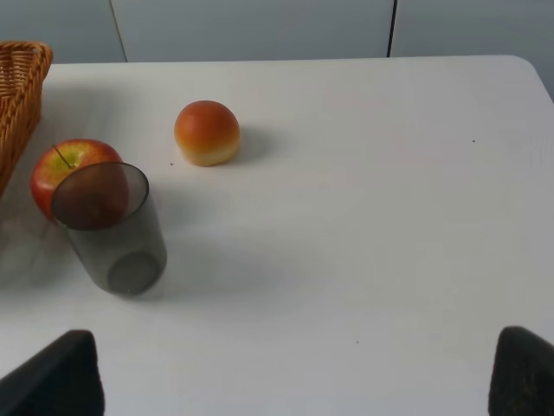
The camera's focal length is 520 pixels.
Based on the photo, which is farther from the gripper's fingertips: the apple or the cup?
apple
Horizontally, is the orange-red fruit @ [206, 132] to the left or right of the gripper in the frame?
left
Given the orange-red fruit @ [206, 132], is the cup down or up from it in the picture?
down
